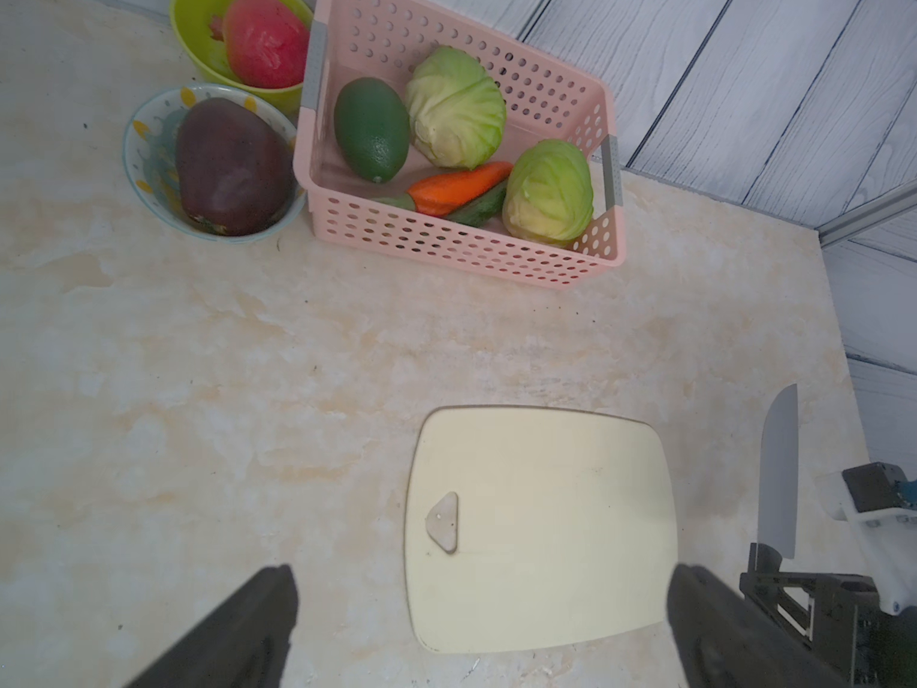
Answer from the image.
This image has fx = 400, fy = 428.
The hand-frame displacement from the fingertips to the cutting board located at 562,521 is 9.4 cm right, 23.1 cm down and 20.7 cm forward.
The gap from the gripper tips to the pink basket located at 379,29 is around 44.0 cm.
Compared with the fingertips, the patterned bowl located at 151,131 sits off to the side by 22.5 cm left.
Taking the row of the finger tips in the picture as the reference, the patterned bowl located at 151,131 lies above it.
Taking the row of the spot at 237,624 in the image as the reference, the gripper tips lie above it.
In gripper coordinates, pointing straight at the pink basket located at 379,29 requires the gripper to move up.
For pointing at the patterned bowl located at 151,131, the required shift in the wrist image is up.
